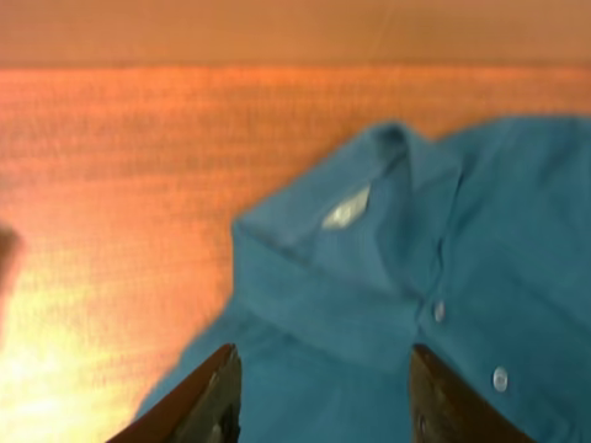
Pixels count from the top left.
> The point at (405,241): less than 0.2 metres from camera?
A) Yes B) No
B
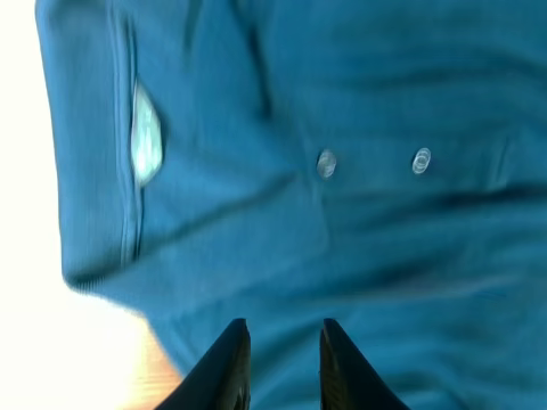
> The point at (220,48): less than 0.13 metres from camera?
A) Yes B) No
B
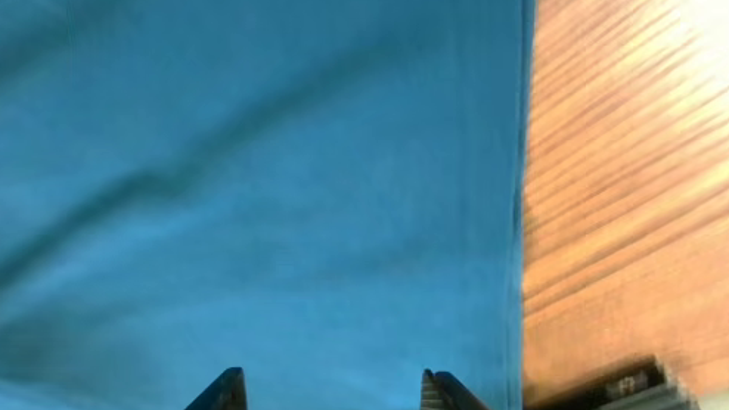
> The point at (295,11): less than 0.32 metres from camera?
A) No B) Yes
B
